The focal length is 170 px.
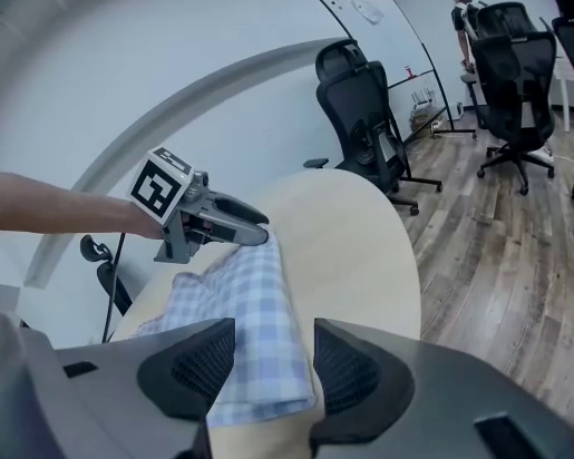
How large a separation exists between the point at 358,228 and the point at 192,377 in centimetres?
19.9

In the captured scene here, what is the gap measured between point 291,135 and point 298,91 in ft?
1.33

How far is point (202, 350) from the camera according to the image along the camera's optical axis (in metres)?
0.07

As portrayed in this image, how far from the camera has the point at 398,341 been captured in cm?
6.3

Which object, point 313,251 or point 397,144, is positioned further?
point 397,144

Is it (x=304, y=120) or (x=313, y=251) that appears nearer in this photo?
(x=313, y=251)

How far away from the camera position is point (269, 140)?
3.832ft

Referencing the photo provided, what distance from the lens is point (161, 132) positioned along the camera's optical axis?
84.1 cm

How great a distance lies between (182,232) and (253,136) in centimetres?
114.7

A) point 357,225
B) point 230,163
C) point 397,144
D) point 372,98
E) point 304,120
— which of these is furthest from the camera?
point 304,120

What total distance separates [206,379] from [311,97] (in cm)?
170.2

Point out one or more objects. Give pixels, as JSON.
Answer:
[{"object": "pants", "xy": [250, 301]}]

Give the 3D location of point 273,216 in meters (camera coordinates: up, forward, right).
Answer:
(0.029, 0.373, -0.030)

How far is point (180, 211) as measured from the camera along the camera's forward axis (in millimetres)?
175

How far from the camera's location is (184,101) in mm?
859

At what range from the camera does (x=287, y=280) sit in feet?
0.63

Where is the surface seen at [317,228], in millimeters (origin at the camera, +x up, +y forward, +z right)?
(1, 241, 43)

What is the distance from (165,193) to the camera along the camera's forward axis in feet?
0.53
